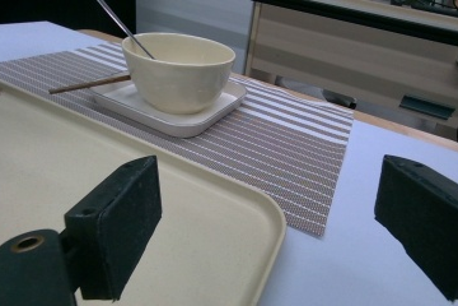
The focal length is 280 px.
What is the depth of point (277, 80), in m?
1.70
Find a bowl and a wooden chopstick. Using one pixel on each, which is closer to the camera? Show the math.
Bowl: at (178, 79), depth: about 26.4 cm
Wooden chopstick: at (96, 84), depth: about 31.2 cm
Compare the depths: 26.4 < 31.2
Answer: bowl
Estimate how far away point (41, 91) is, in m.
0.31
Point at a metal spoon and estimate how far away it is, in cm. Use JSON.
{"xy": [127, 32], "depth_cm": 30.1}
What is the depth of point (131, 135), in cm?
24.2
